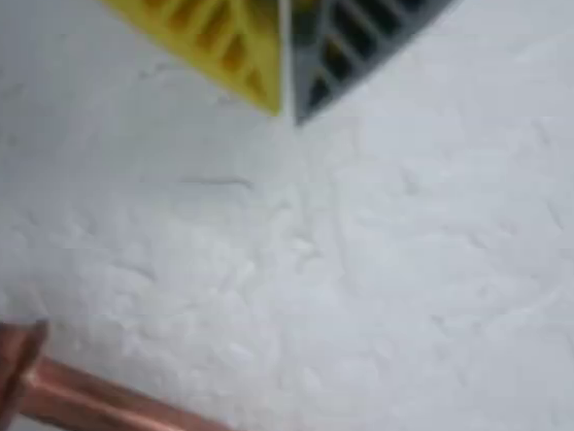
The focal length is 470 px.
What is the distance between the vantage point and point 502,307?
142mm

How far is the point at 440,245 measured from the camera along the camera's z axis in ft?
0.47

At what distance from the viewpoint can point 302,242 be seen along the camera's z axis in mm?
141

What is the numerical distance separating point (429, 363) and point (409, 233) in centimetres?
3.8

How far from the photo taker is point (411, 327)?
0.462 ft

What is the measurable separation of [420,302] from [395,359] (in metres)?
0.02

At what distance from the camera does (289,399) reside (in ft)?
0.45

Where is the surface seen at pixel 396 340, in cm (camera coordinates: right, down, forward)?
(3.2, 3.7, 14.0)

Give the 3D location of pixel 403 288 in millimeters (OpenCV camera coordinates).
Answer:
(35, 22, 142)

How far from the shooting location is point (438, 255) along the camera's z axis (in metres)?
0.14

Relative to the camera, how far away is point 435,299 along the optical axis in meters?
0.14

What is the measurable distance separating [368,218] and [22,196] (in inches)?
4.06

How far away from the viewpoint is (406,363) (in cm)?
13.9

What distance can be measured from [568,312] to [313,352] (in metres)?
0.08
